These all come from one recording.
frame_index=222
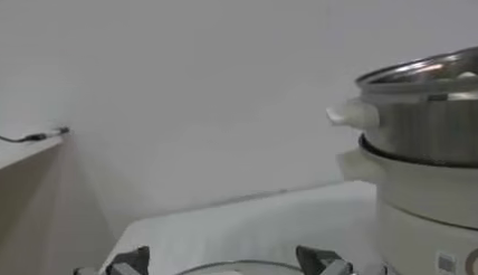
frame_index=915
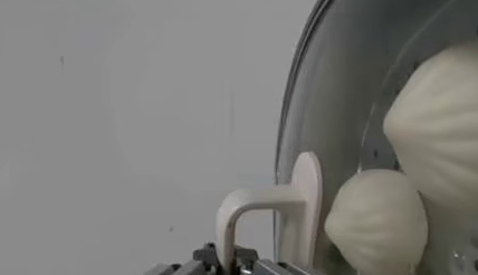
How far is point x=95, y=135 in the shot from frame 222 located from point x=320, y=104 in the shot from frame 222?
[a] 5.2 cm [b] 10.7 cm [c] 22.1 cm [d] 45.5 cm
d
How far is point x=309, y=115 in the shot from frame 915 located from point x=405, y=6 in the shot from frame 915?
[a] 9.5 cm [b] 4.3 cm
a
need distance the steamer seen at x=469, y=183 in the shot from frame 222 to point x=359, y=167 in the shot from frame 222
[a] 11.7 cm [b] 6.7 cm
a
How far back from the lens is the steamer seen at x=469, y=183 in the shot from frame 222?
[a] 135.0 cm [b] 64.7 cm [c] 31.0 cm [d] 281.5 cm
c
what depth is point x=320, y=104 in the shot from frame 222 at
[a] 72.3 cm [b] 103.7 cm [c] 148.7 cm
a
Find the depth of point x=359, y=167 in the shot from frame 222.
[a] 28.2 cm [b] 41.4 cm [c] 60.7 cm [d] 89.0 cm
b
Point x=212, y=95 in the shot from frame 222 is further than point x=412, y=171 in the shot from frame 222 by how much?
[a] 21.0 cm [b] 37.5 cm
b
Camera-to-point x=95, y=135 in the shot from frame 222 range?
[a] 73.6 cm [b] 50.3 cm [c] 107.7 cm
a
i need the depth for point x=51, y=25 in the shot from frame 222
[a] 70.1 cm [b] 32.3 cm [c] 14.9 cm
a
